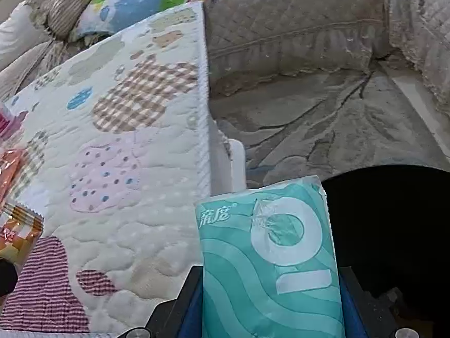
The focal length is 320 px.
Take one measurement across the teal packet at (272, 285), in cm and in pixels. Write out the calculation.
Actual size ~ 4.5 cm
Endpoints: (203, 294), (337, 277)
Size in the image = sqrt((337 - 203)**2 + (294 - 277)**2) = 135 px
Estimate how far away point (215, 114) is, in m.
1.031
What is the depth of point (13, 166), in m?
0.295
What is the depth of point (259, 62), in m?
0.997
